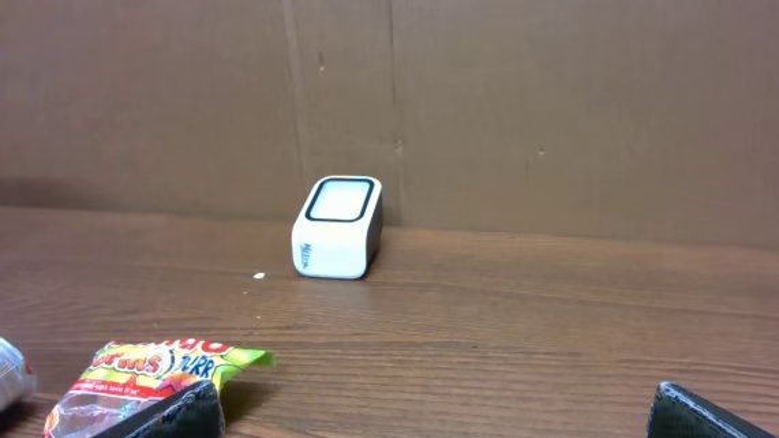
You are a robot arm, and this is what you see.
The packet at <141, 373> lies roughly 11.9 in from the fingertips.
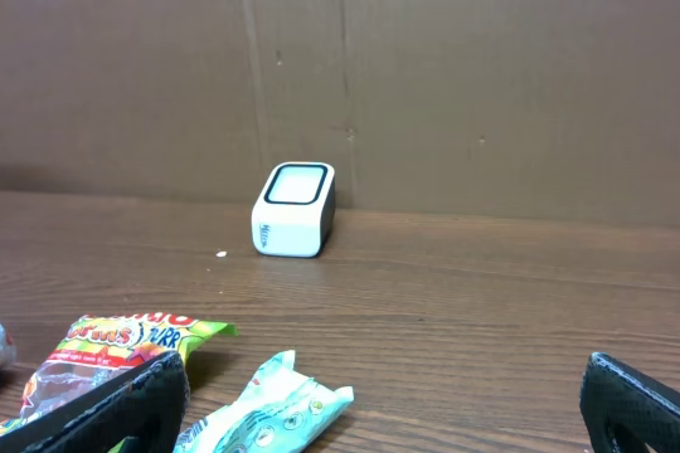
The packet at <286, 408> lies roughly 7.7 in from the fingertips.
